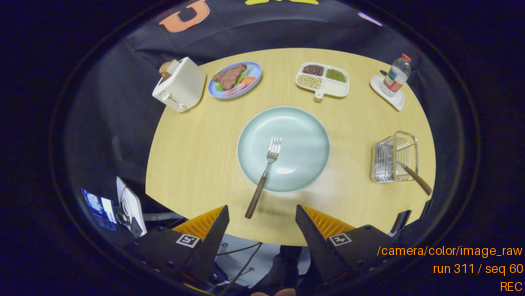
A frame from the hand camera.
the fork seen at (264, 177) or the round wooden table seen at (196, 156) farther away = round wooden table
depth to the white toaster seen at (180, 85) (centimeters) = 30.9
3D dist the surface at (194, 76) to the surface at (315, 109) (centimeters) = 44.1
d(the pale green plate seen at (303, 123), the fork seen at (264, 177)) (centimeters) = 16.7
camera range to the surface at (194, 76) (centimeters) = 37.5
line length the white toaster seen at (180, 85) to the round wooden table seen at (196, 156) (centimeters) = 26.3
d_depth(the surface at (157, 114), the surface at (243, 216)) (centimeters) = 35.3
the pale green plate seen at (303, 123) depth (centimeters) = 29.9
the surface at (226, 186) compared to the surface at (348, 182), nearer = surface at (348, 182)
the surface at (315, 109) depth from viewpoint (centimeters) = 31.2
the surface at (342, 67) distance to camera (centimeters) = 33.9
